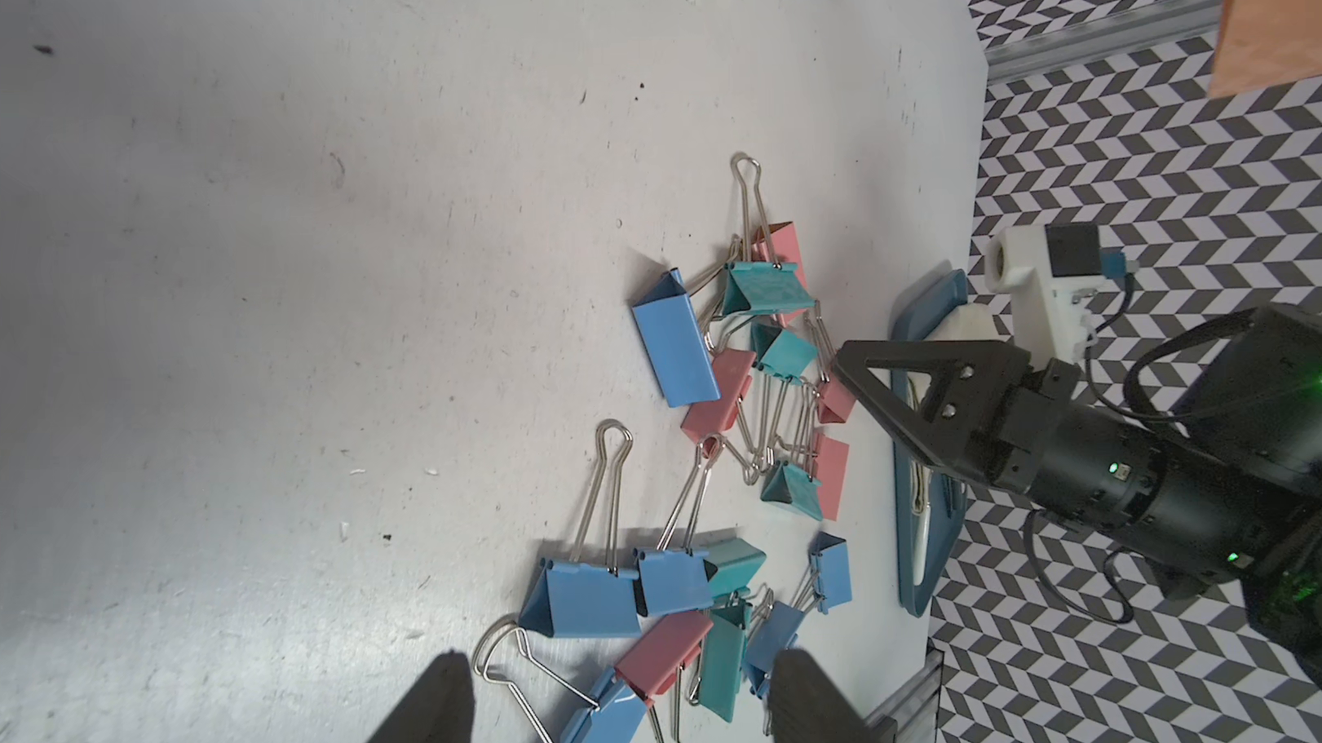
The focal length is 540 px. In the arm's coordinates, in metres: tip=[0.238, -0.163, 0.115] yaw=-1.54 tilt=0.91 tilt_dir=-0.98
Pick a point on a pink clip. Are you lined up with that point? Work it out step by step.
Pink clip: pixel (665, 650)
Spot straight below the gripper: (353, 529)
Error right in the image ≈ 0.139 m
Error up in the image ≈ -0.086 m
Image right, in the arm's axes = (cos(yaw), sin(yaw)) = (cos(-1.54), sin(-1.54)) = (0.031, -1.000)
Image up, in the arm's axes = (-sin(yaw), cos(yaw)) = (1.000, 0.031)
Move = error right · image right + error up · image up = 0.139 · (0.031, -1.000) + (-0.086) · (1.000, 0.031) = (-0.082, -0.142) m
Goal = tip + move = (0.238, -0.163) + (-0.082, -0.142) = (0.156, -0.305) m
Distance to move = √((-0.082)² + (-0.142)²) = 0.164 m
Lined up (within 0.02 m)? 0.164 ≥ 0.02, so no
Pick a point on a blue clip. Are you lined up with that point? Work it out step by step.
Blue clip: pixel (665, 316)
Spot straight below the gripper: (353, 529)
Error right in the image ≈ 0.128 m
Error up in the image ≈ 0.059 m
Image right, in the arm's axes = (cos(yaw), sin(yaw)) = (cos(-1.54), sin(-1.54)) = (0.031, -1.000)
Image up, in the arm's axes = (-sin(yaw), cos(yaw)) = (1.000, 0.031)
Move = error right · image right + error up · image up = 0.128 · (0.031, -1.000) + 0.059 · (1.000, 0.031) = (0.063, -0.126) m
Goal = tip + move = (0.238, -0.163) + (0.063, -0.126) = (0.301, -0.289) m
Distance to move = √(0.063² + (-0.126)²) = 0.141 m
Lined up (within 0.02 m)? 0.141 ≥ 0.02, so no
